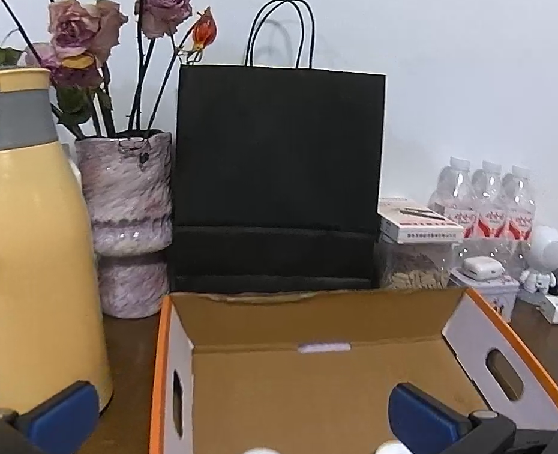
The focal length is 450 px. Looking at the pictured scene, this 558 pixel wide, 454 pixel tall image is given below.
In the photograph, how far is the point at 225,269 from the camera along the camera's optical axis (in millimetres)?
564

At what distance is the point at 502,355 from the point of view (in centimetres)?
38.9

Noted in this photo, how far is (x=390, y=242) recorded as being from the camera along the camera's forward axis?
1.841ft

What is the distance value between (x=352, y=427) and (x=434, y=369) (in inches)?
5.16

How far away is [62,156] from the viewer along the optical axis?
33.5cm

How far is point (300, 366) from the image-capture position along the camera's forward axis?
0.434 m

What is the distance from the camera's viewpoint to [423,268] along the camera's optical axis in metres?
0.581

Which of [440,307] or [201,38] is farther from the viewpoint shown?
[440,307]

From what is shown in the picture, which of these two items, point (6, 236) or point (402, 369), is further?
point (402, 369)

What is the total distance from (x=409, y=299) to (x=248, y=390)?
19.6 cm

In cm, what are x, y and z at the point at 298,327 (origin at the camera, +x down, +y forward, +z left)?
(10.3, 45.0, -2.1)

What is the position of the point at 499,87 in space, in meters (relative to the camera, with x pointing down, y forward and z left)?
(-0.236, 0.645, -0.362)

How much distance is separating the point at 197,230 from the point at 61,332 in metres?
0.247

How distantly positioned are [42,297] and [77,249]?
1.98 inches

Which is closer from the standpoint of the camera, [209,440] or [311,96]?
[209,440]

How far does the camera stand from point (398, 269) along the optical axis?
58.0 cm

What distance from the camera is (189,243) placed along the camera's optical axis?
0.551 metres

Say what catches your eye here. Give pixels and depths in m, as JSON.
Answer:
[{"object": "yellow thermos jug", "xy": [23, 244], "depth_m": 0.291}, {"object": "open orange cardboard box", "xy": [509, 364], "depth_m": 0.377}, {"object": "black paper bag", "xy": [279, 178], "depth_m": 0.543}]
